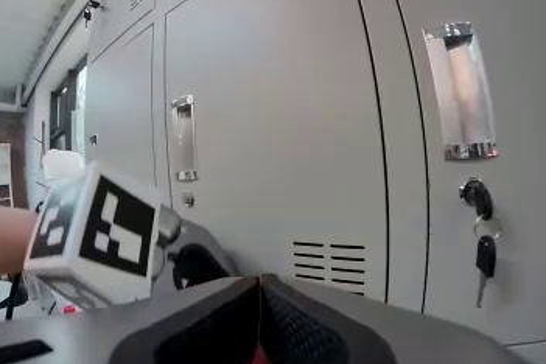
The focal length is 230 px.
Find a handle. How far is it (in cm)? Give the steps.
Location: (182, 108)
Edge pixels: (182, 97), (186, 181)
Apparent size = sqrt((186 - 182)^2 + (181 - 97)^2) = 84 px
True size ≈ 10.6 cm
Distance = focal length * true size / apparent size = 230 * 10.6 / 84 = 29.0 cm
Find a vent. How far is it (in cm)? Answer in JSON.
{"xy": [341, 265], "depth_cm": 19.2}
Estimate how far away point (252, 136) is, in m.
0.234
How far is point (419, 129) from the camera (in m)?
0.160
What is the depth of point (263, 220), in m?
0.230
